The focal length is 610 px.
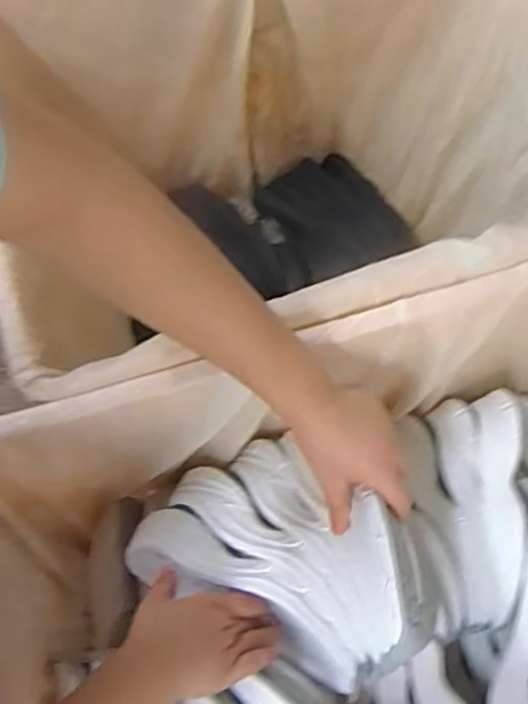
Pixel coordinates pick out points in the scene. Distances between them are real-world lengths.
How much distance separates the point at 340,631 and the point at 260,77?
67.7 cm

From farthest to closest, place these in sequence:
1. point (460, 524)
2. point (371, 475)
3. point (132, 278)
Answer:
point (460, 524) → point (371, 475) → point (132, 278)

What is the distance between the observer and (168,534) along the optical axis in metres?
0.582

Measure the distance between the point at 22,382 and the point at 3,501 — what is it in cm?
10.3

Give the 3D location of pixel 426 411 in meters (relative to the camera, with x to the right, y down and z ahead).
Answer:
(0.195, 0.074, 0.701)

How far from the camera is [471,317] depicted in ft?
1.674

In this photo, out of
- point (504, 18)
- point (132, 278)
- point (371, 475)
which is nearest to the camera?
point (132, 278)

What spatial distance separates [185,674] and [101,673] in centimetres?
5.9

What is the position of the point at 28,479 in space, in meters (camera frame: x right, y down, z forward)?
(-0.194, 0.117, 0.558)

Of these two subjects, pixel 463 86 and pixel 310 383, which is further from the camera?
pixel 463 86

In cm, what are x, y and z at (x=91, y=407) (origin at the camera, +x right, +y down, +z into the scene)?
(-12.7, 5.0, 51.1)

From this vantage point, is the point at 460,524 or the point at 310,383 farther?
the point at 460,524

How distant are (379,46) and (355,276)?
47.7 cm

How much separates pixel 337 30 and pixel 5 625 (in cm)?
78.4

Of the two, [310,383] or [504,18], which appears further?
[504,18]

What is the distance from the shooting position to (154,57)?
2.700 ft

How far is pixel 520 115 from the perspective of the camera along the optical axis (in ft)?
2.666

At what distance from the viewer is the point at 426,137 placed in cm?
90.6

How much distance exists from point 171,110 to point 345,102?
0.234m

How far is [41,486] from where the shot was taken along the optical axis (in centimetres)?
57.4

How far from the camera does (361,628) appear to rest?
1.566 feet

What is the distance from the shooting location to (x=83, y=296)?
630 millimetres

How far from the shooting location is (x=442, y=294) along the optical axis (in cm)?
51.0
